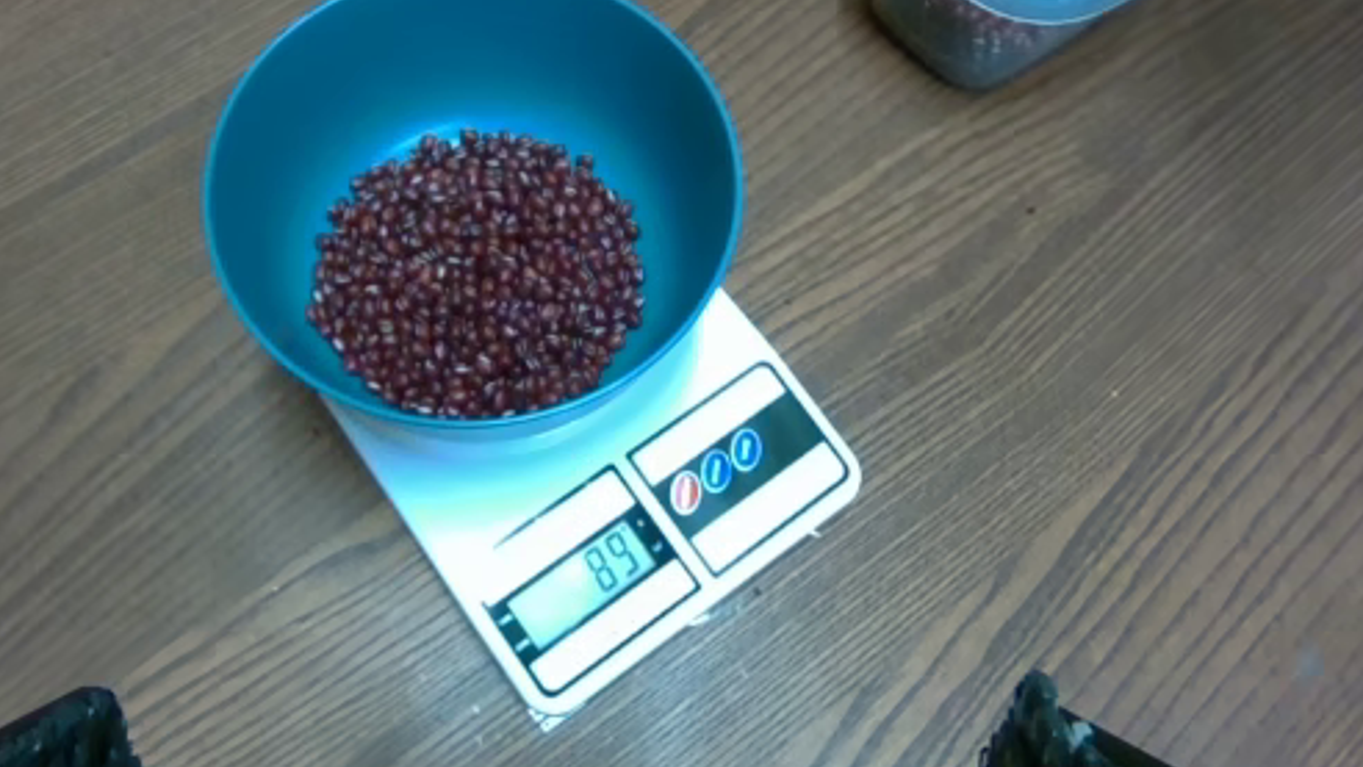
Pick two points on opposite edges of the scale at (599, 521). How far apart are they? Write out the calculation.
Real size ≈ 15.1 cm
Edge pixels: (439, 568), (767, 341)
Size in the image = √((767 − 439)² + (568 − 341)²) = 399 px
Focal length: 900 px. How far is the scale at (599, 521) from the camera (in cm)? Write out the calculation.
Distance from the camera = focal length × real size ÷ size in the image = 900 × 15.1 ÷ 399 = 34.1 cm
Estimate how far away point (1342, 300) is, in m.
0.387
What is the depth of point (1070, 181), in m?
0.404
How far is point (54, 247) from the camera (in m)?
0.382
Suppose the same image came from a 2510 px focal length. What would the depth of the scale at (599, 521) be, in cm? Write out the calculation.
Distance from the camera = focal length × real size ÷ size in the image = 2510 × 15.1 ÷ 399 = 95.0 cm
